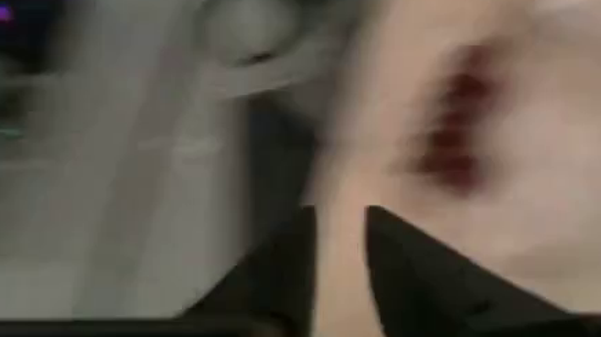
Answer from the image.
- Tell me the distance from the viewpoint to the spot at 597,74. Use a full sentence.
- The depth of the spot at 597,74 is 35.7 centimeters.
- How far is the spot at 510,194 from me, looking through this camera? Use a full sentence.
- The z-distance from the camera to the spot at 510,194 is 37.0 centimeters.
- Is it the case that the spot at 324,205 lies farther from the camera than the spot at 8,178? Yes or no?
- no
